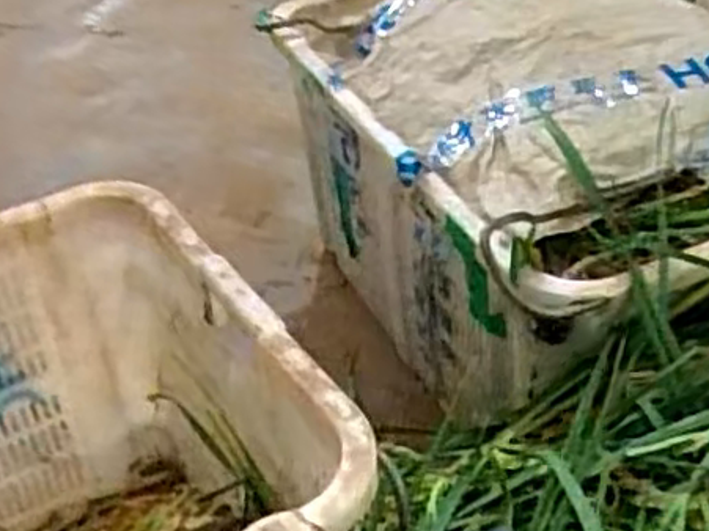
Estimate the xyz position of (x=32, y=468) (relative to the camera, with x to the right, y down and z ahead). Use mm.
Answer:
(-320, 202, 1018)

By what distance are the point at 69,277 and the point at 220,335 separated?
0.606ft

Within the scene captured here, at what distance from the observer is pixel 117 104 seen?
5.321 ft

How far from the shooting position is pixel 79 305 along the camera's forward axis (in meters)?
0.952

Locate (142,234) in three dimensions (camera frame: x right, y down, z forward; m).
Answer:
(-0.195, -0.028, 0.932)

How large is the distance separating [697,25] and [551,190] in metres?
0.314

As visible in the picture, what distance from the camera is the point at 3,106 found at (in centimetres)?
162.7

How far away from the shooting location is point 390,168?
0.962 meters

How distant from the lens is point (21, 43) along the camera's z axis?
1.759 metres

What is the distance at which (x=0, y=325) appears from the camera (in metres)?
0.927

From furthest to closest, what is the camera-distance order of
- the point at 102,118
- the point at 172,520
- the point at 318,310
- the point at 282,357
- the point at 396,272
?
1. the point at 102,118
2. the point at 318,310
3. the point at 396,272
4. the point at 172,520
5. the point at 282,357

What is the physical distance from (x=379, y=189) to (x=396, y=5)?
0.241m

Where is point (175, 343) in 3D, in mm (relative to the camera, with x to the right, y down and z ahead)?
(-165, 71, 938)

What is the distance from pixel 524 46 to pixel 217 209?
0.546m

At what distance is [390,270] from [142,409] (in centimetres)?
29.6

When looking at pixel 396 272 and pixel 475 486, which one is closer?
pixel 475 486

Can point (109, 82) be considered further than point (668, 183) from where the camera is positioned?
Yes

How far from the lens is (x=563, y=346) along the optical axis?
83.5cm

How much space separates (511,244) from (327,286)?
1.765ft

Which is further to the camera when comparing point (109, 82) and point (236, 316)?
point (109, 82)

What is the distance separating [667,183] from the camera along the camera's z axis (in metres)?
0.856

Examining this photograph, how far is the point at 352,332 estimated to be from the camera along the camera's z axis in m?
1.233

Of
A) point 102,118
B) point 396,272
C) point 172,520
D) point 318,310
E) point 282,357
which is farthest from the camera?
point 102,118
